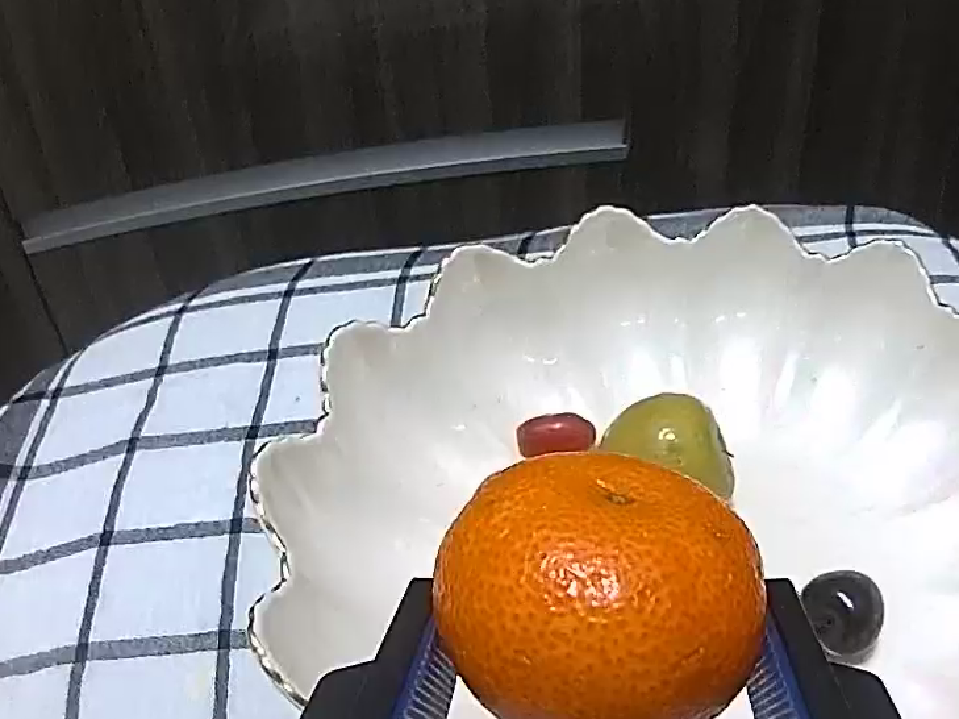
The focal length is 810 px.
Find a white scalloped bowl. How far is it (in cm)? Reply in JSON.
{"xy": [938, 341], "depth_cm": 30.3}
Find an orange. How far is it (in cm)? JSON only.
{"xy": [599, 601], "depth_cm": 9.2}
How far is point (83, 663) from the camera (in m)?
0.240
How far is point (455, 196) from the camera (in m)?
0.703
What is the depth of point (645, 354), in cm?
33.5
